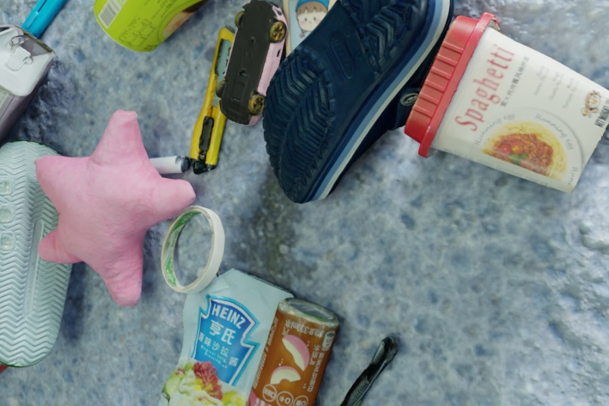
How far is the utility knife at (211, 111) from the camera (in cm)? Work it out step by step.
Edge pixels: (230, 28), (199, 174)
Physical size across the line of sight: about 15.1 cm
Size in the image = sqrt((230 - 199)^2 + (174 - 28)^2) = 149 px
Focal length: about 790 px
Distance from the camera = focal length * physical size / size in the image = 790 * 15.1 / 149 = 80.1 cm
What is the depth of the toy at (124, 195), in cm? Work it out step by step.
Edge pixels: (135, 111), (44, 260)
Physical size across the line of sight: about 18.0 cm
Size in the image = sqrt((135 - 44)^2 + (260 - 111)^2) = 175 px
Distance from the camera = focal length * physical size / size in the image = 790 * 18.0 / 175 = 81.3 cm
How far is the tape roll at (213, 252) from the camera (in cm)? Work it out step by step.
Edge pixels: (192, 205), (192, 293)
Physical size across the line of sight: about 8.7 cm
Size in the image = 293 - 205 = 88 px
Distance from the camera = focal length * physical size / size in the image = 790 * 8.7 / 88 = 78.1 cm
